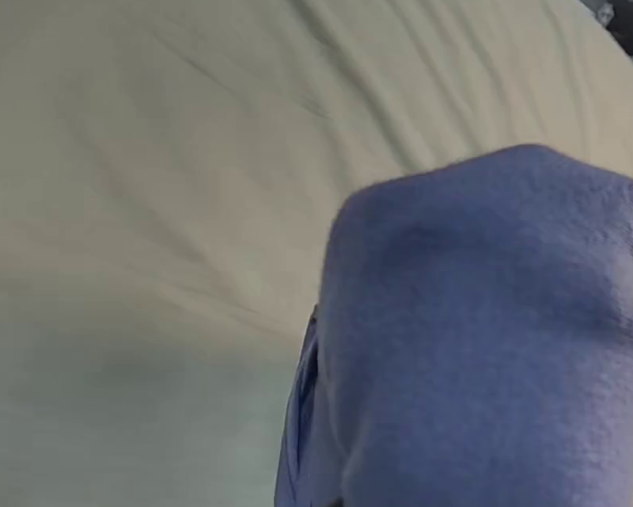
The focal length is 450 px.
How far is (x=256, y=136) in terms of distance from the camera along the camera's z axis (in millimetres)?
302

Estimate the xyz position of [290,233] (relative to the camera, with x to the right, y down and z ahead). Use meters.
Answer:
(-0.017, -0.013, 0.291)

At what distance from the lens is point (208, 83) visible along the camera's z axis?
29.6 cm

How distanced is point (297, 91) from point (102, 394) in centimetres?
23.7

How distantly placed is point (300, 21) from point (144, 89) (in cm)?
14.7

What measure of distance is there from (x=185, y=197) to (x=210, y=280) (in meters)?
0.051

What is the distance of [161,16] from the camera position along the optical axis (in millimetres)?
294

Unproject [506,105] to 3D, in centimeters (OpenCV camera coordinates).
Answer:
(20.2, -17.0, 45.4)

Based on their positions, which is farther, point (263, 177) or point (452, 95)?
point (452, 95)

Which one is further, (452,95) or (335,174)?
(452,95)

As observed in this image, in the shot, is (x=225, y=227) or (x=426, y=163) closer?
(x=225, y=227)

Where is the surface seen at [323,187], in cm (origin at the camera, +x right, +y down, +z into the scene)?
(0.4, -4.5, 31.2)

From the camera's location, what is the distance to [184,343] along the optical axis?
0.243 meters

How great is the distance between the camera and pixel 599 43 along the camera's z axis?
0.731 meters

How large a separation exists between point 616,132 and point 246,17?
622 millimetres

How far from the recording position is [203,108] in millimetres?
289

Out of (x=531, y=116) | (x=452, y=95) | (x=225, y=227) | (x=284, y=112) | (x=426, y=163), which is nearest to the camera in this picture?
(x=225, y=227)

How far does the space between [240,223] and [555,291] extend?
0.237 metres

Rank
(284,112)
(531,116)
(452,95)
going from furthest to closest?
(531,116)
(452,95)
(284,112)

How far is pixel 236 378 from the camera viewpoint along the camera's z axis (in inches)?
9.78

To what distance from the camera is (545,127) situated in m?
0.486

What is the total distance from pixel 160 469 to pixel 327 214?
188 mm

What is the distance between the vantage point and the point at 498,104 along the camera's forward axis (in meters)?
0.447
